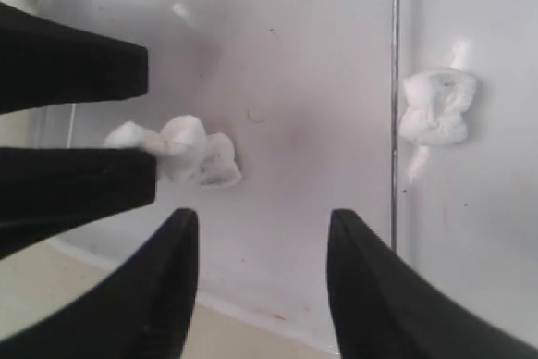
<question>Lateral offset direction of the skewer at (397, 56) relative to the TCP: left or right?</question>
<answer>right</answer>
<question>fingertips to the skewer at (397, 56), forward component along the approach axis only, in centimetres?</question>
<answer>approximately 8.1 centimetres</answer>
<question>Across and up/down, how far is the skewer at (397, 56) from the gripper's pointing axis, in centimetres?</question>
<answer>right by 5.5 centimetres, up by 3.1 centimetres</answer>
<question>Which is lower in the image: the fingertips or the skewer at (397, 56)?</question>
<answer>the fingertips</answer>
